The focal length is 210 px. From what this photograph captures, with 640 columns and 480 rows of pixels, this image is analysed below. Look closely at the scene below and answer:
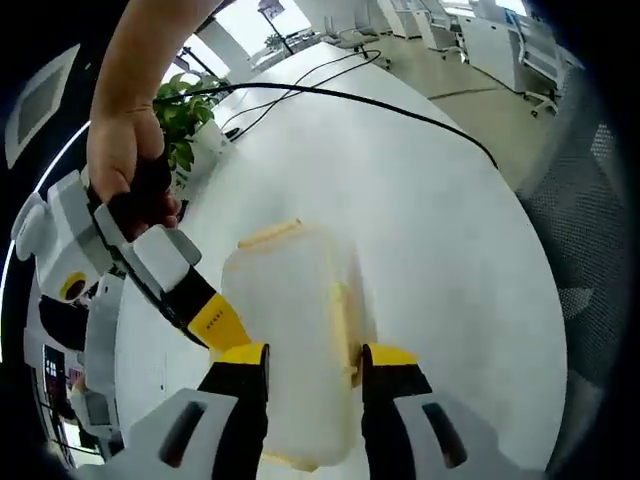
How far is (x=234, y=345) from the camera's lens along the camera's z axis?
0.100 metres

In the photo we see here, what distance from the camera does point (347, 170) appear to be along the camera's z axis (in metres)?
0.258

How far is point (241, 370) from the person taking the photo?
76 millimetres

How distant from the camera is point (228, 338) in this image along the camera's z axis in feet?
0.325

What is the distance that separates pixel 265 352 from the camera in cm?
9.9

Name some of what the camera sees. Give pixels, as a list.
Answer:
- clear container [290,339]

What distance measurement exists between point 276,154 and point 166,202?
0.275 metres

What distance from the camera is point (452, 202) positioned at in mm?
175

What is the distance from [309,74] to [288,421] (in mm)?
876

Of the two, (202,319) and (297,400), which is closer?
(202,319)

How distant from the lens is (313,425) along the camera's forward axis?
14.4cm

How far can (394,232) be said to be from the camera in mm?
194

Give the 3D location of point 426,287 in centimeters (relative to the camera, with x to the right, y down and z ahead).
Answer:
(9.2, 3.3, 15.8)

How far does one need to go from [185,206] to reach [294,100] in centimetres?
41.5

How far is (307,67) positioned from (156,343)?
104.3 centimetres

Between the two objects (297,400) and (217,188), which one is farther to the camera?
(217,188)

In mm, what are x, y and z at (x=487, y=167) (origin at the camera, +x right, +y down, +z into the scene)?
(191, -90, 166)

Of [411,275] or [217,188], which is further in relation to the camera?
[217,188]
